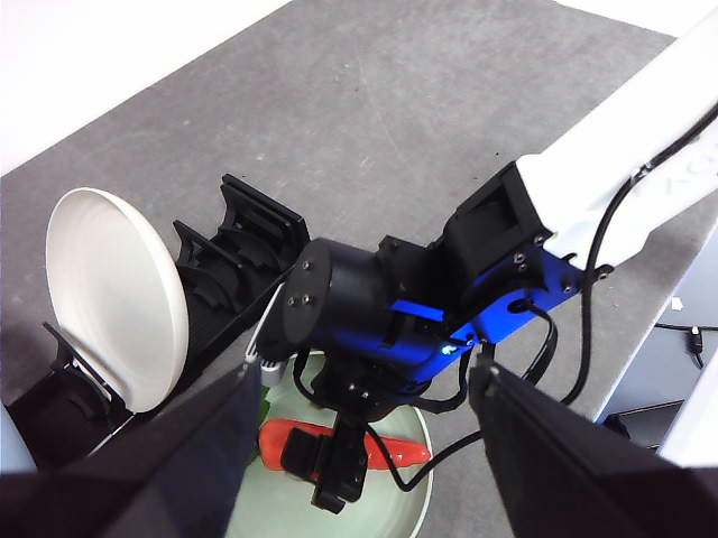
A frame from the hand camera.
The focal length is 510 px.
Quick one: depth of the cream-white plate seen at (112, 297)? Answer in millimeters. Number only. 483
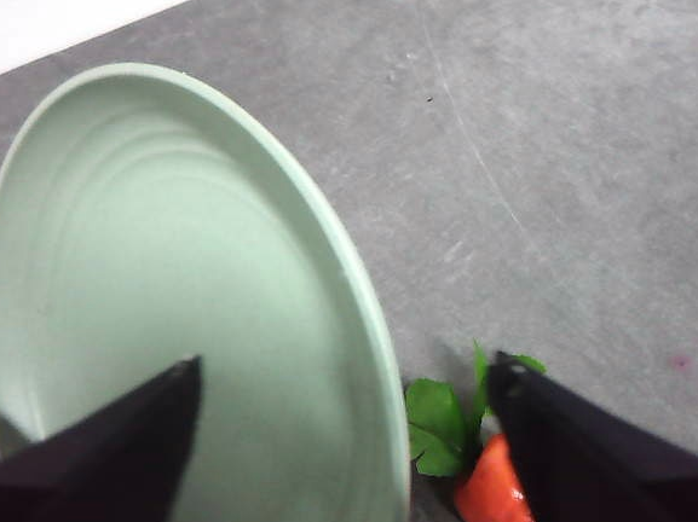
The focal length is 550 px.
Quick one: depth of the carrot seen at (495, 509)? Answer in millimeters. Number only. 216
